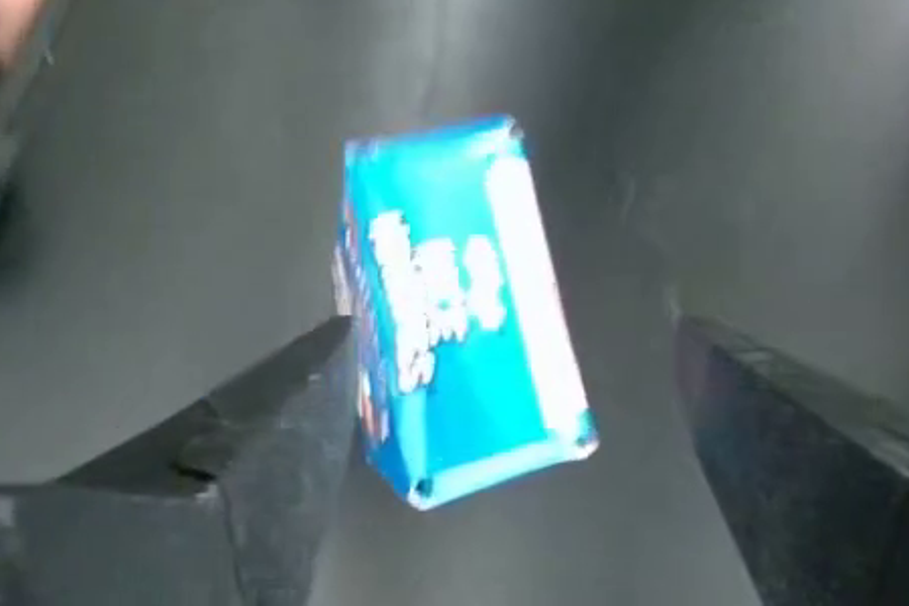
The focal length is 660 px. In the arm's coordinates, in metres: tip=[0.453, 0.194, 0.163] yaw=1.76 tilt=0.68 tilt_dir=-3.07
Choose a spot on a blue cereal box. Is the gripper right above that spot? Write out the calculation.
Blue cereal box: at (471, 400)
Spot straight below the gripper: (510, 366)
Offset right in the picture: about -0.009 m
Offset up in the picture: about -0.008 m
Picture right, in the arm's axes = (cos(yaw), sin(yaw)) = (cos(1.76), sin(1.76)) = (-0.188, 0.982)
Picture up, in the arm's axes = (-sin(yaw), cos(yaw)) = (-0.982, -0.188)
Move = offset right * picture right + offset up * picture up = -0.009 * (-0.188, 0.982) + (-0.008) * (-0.982, -0.188) = (0.010, -0.007) m
Goal = tip + move = (0.453, 0.194) + (0.010, -0.007) = (0.463, 0.187) m
Distance to move = sqrt(0.010^2 + (-0.007)^2) = 0.012 m
Lined up (within 0.02 m)? 0.012 < 0.02, so yes
